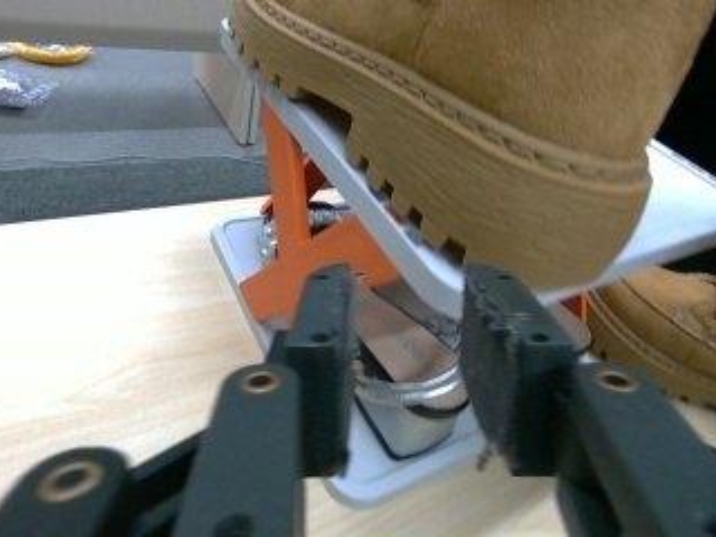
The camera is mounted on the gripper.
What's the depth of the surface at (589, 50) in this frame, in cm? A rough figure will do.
13 cm
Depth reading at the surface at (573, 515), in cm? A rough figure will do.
7 cm
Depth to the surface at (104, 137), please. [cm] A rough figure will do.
158 cm
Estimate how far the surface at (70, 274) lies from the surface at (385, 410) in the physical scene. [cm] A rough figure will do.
24 cm
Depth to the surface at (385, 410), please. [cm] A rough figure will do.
29 cm
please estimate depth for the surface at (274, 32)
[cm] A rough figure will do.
22 cm
